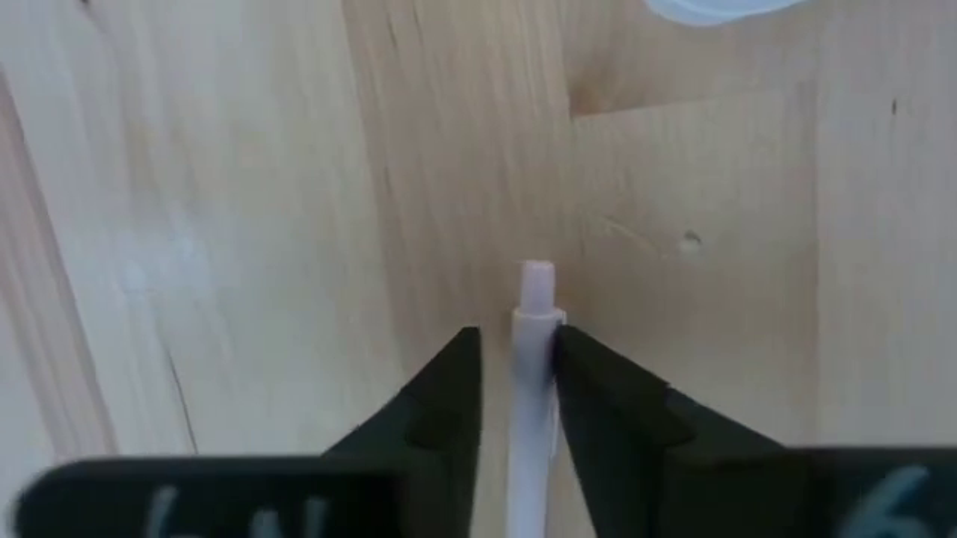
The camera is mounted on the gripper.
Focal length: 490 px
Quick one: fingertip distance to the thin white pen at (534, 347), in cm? 0.3 centimeters
